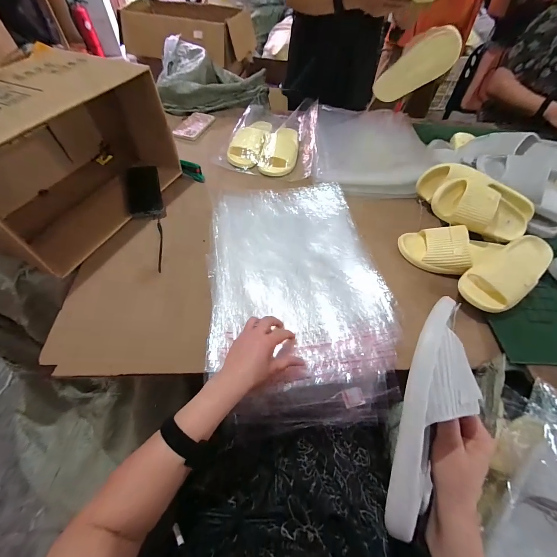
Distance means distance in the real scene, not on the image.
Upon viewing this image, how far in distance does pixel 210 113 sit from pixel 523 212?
3.304ft

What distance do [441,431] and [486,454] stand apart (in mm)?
50

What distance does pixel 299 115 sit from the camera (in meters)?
1.032

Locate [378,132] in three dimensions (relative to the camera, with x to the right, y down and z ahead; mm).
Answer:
(339, -495, 929)

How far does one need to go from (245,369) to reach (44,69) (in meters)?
0.741

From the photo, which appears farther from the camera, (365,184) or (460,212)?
(365,184)

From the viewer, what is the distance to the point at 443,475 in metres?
0.323

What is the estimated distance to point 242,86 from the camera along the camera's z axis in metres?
1.095

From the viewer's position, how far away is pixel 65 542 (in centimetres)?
28.1

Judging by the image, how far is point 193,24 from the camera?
70.01 inches

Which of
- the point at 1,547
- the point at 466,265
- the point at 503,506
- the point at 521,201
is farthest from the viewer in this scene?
the point at 1,547

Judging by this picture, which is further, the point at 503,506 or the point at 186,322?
the point at 186,322

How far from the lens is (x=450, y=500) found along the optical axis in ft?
1.038

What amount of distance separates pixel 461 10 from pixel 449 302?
155.6 centimetres

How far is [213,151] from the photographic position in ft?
2.829

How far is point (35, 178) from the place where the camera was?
702 mm

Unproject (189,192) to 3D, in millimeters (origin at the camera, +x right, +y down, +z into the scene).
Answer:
(-241, -233, 738)

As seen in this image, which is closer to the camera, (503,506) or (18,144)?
(503,506)

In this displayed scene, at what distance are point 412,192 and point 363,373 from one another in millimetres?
538

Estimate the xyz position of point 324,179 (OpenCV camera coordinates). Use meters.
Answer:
(0.131, -0.280, 0.771)

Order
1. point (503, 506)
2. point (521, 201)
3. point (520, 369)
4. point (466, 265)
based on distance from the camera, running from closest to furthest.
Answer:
point (503, 506) < point (520, 369) < point (466, 265) < point (521, 201)

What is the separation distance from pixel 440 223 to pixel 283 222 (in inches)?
15.54

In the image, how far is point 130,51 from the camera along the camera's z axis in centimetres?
192.6
